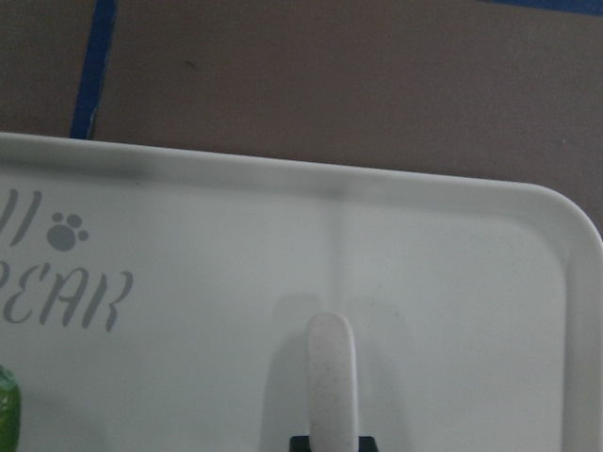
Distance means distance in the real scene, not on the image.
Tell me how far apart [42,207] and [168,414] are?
0.096m

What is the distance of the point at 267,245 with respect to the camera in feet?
0.583

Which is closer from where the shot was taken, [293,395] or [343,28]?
[293,395]

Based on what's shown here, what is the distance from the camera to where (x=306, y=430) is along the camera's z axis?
0.168 meters

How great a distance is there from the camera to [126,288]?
17.3cm

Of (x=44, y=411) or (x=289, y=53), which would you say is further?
(x=289, y=53)

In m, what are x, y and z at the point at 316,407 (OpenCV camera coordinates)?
(0.005, 0.060, 0.147)

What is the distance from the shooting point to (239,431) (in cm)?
16.7

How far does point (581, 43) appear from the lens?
0.641ft

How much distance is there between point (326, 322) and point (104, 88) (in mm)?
135

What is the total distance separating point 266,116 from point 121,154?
6.1 cm

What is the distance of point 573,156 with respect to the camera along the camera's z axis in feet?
0.617

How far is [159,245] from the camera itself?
17.6cm

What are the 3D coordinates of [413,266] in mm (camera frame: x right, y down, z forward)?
(45, 15, 178)

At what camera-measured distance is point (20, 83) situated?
185 mm

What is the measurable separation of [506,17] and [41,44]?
0.671 feet

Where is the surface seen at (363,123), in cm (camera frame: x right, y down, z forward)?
(2.6, -4.5, 18.7)

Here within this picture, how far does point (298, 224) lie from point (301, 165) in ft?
0.079

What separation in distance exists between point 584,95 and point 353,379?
0.521 feet

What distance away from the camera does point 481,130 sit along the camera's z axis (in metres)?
0.188
